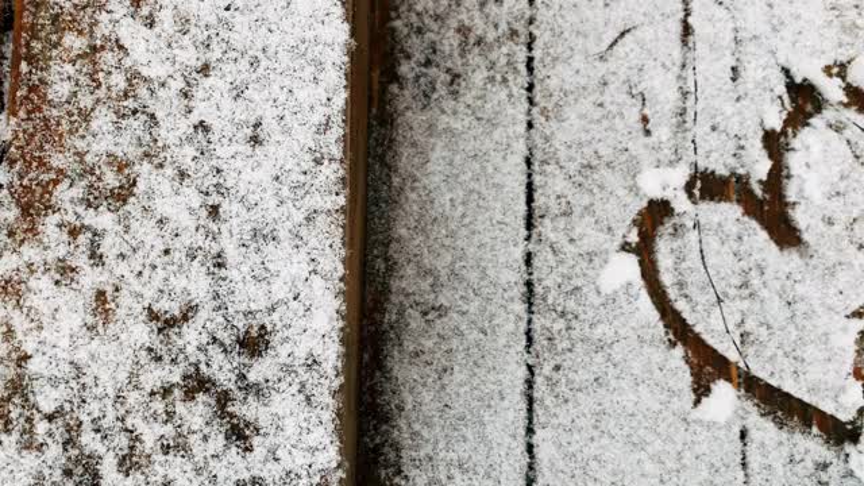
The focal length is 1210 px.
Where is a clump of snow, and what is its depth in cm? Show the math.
Pixel: (666, 185)
Opposite edges: (639, 174), (686, 195)
Size in the image = √((686 - 639)² + (195 - 174)²) = 51 px
Actual size ≈ 3.0 cm
Distance from the camera = focal length · actual size / size in the image = 1210 · 3.0 / 51 = 71.2 cm
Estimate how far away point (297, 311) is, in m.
0.598
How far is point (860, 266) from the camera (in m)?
0.700
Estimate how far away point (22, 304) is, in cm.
60.4
